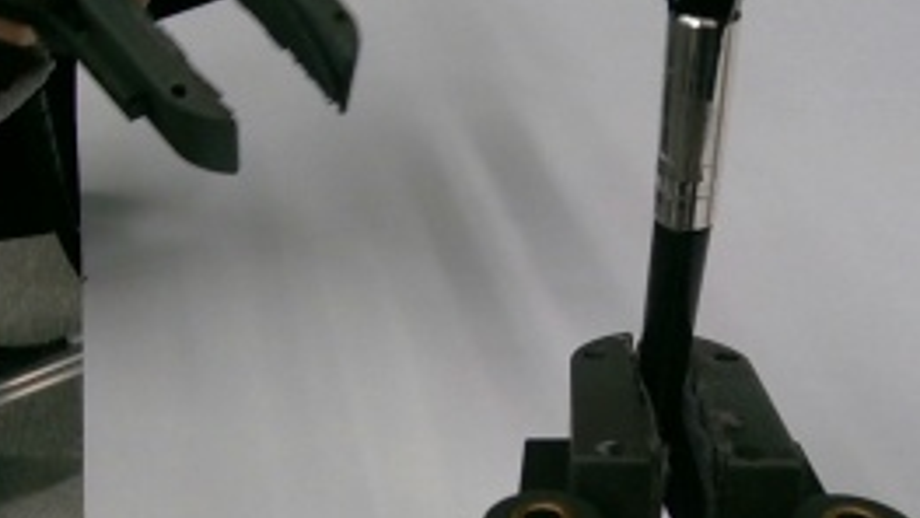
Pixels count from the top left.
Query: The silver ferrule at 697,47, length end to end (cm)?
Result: Maybe 2.1 centimetres.
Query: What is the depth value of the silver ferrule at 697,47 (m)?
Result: Somewhere near 0.070 metres.
